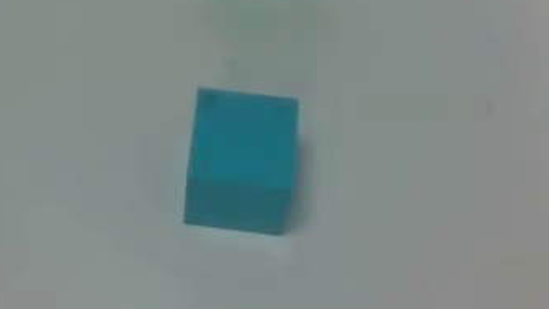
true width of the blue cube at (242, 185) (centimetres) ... 4.1
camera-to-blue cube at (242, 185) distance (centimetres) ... 38.1
